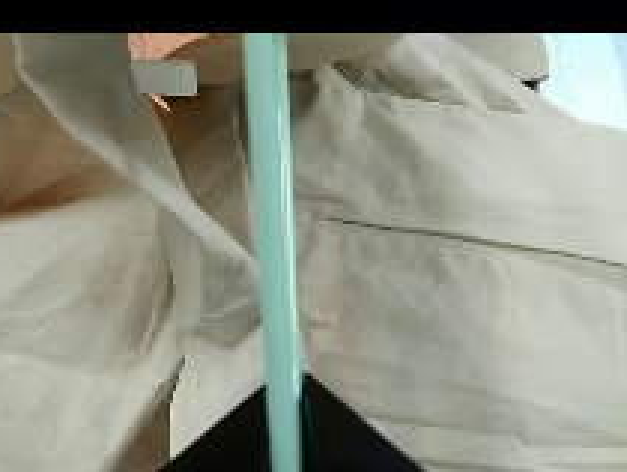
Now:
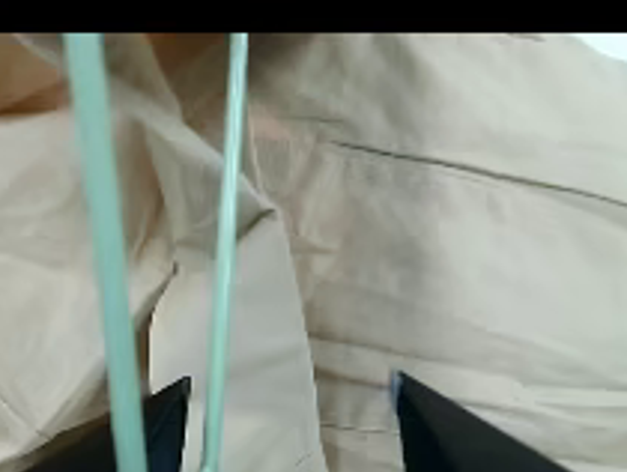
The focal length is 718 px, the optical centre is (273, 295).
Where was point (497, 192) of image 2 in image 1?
[489, 259]
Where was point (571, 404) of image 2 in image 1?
[575, 464]
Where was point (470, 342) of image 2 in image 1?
[471, 406]
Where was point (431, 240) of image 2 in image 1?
[428, 308]
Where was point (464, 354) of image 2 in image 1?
[466, 418]
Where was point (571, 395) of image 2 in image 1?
[575, 455]
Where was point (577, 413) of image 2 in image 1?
out of view
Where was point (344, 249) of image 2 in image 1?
[344, 321]
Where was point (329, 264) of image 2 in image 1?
[329, 337]
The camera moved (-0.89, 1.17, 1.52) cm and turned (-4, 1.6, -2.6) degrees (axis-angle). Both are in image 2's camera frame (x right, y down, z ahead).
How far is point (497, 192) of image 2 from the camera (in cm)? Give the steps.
In image 1: (489, 259)
Lens distortion: small
Without the rotation = (489, 259) rotated by (4, -1.6, 2.6) degrees = (471, 218)
Disparity in x = 471 − 497 = -26 px
Pixels from centre = 471 − 273 = 198 px
Depth = (focal length × move right − pixels from centre × move ahead) ÷ disparity = (718 × (-0.89) − 198 × 1.52) ÷ (-26) = (-639.02 − 300.96) ÷ (-26) = -939.98 ÷ (-26) = 36.2 cm
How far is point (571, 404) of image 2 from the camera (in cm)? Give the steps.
In image 1: (575, 464)
Lens distortion: small
Without the rotation = (575, 464) rotated by (4, -1.6, 2.6) degrees = (541, 423)
Disparity in x = 541 − 571 = -30 px
Pixels from centre = 541 − 273 = 268 px
Depth = (focal length × move right − pixels from centre × move ahead) ÷ disparity = (718 × (-0.89) − 268 × 1.52) ÷ (-30) = (-639.02 − 407.36) ÷ (-30) = -1046.38 ÷ (-30) = 34.9 cm
